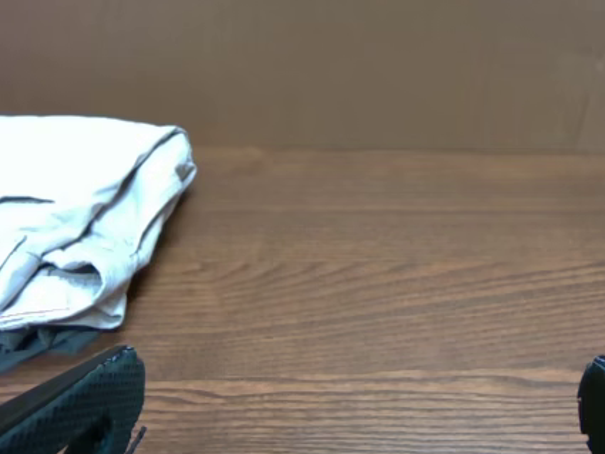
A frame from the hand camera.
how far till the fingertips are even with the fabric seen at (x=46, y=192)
Approx. 9.9in.

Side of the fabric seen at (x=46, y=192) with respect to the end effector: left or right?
Easy: left.

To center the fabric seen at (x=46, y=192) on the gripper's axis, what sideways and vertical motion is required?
Move the gripper 9.7in to the left and 2.8in down.

